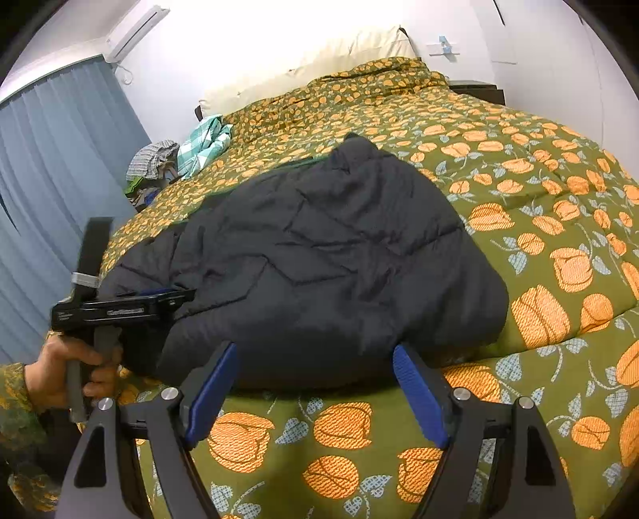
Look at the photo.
Work out how far the point at <269, 115> is from the point at <134, 299>. (Unit: m) Format: JSON
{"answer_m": 1.416}

Work out how far the point at <262, 74> is from the point at <516, 294>. (Unit: m) Format: JSON
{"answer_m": 1.831}

Work out how far the point at <328, 115> is from the point at <460, 187>. (Unit: m) Format: JSON
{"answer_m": 0.948}

Nearer to camera: the point at <134, 299>, or the point at <460, 187>? Format: JSON
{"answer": "point at <134, 299>"}

